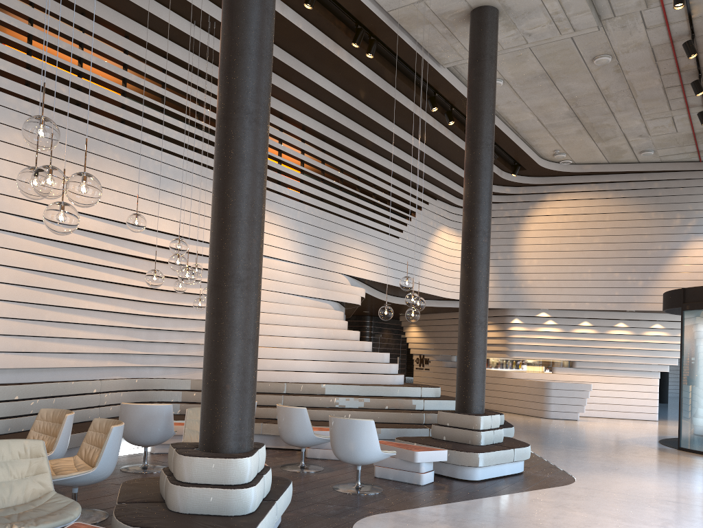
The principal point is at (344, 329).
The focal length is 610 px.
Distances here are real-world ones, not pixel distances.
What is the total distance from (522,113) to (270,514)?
10089 mm

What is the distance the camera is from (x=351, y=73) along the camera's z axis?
9461 millimetres

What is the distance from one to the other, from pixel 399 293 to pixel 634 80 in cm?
657

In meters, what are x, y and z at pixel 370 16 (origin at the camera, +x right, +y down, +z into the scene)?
(0.35, -4.22, 8.16)

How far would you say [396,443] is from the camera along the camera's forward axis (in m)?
7.16

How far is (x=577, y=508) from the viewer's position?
5896mm

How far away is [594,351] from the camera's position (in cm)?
1558

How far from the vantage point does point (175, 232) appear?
8082 millimetres

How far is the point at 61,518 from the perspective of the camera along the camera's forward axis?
3570 millimetres

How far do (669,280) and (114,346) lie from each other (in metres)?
12.3

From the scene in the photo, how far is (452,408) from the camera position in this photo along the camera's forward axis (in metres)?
9.67

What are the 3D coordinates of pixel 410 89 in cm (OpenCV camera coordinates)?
(113, -410, 1037)

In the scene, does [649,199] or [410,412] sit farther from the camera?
[649,199]

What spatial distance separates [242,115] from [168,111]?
14.8 ft

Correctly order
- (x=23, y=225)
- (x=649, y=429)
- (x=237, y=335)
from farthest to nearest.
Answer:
(x=649, y=429) → (x=23, y=225) → (x=237, y=335)

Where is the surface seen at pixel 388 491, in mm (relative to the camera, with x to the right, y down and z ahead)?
(453, 1679, 6271)

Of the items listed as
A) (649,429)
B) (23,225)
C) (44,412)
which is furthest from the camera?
(649,429)

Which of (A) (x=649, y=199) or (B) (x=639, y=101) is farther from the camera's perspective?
(A) (x=649, y=199)

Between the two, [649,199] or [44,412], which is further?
[649,199]

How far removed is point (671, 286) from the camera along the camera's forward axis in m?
14.1

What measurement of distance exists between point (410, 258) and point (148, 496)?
10171mm

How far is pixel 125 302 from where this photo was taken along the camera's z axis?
26.1 feet

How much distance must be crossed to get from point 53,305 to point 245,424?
4111mm
